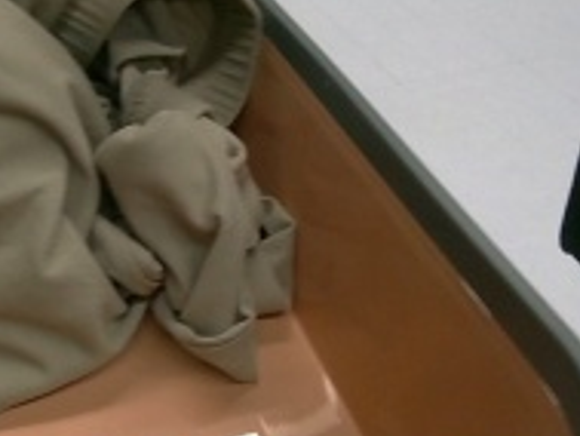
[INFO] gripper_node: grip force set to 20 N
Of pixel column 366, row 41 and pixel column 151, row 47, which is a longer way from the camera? Pixel column 366, row 41 is further.
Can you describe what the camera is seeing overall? A crumpled piece of greyish-tan fabric lies inside an orange-brown container with a dark grey rim. Outside the container is a pale, light-coloured surface, and part of a black object shows at the right edge.
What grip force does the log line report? The log line reports a grip force of 20 N.
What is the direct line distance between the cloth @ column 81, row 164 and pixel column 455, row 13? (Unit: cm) Roughly 33.6 cm.
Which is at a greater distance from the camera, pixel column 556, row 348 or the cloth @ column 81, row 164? That's the cloth @ column 81, row 164.
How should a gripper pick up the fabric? Pinch a raised fold and lift gently.
